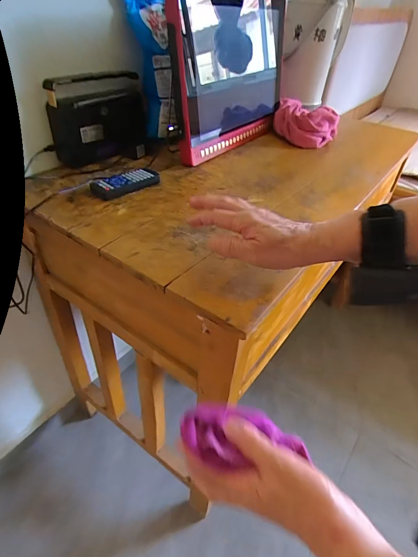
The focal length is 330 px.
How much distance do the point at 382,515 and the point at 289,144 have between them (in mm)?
928

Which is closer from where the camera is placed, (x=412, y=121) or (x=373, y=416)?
(x=373, y=416)

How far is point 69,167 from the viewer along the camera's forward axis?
0.598 m

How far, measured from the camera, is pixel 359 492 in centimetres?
84.6

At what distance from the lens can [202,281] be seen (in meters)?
0.391

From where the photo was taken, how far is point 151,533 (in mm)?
778

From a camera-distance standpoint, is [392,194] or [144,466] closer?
[144,466]

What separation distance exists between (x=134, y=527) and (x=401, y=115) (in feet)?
6.540

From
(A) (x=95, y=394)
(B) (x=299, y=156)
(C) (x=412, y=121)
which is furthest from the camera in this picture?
(C) (x=412, y=121)

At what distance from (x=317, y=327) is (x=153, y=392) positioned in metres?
0.894

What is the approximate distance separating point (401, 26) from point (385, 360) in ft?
4.972

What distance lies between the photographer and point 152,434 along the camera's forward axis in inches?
28.65

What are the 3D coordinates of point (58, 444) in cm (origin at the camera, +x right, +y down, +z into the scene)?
(-41.9, 46.2, 91.8)

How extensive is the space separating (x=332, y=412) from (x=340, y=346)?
11.93 inches

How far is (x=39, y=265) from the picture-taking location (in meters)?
0.605

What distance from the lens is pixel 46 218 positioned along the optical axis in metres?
0.477

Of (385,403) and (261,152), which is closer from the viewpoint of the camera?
(261,152)

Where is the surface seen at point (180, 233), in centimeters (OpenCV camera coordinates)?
(-4.1, -6.3, 46.8)

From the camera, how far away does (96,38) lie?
1.930ft

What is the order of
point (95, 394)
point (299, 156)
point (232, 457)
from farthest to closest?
point (95, 394), point (299, 156), point (232, 457)

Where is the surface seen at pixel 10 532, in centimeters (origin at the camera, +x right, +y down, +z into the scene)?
(-46.0, 58.8, 76.6)

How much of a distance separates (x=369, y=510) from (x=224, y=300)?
80.4 cm

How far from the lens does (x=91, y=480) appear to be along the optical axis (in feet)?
2.858
